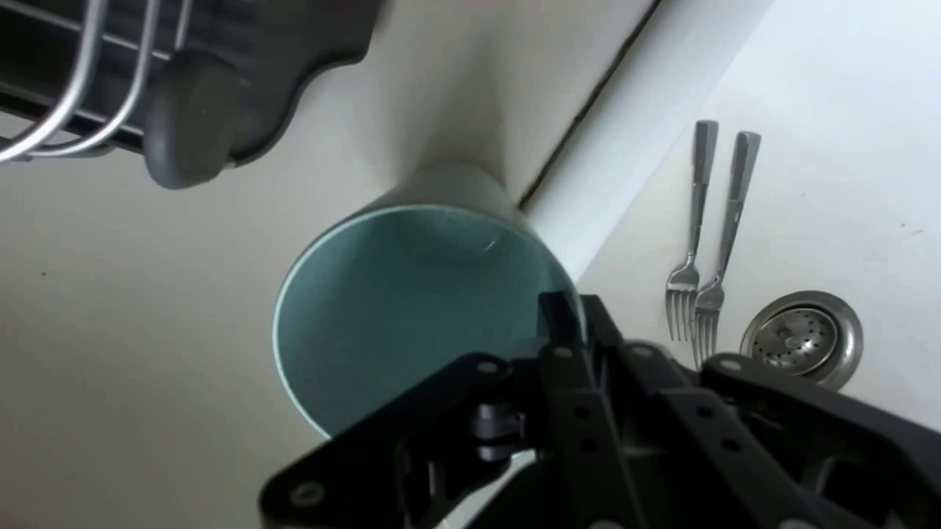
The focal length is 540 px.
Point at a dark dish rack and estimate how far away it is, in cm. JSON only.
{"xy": [167, 78], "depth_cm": 13.5}
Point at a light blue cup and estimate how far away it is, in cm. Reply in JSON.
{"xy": [413, 287], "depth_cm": 24.7}
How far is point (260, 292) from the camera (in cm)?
28.0
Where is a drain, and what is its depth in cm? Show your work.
Position in the image: (802, 339)
Edges: (756, 316), (861, 352)
Size in the image = √((861 − 756)² + (352 − 316)²) = 111 px
Physical size ≈ 10.9 cm
Distance from the camera = focal length × physical size ÷ size in the image = 540 × 10.9 ÷ 111 = 53.0 cm
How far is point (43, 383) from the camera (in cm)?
28.8
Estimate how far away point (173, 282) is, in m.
0.277
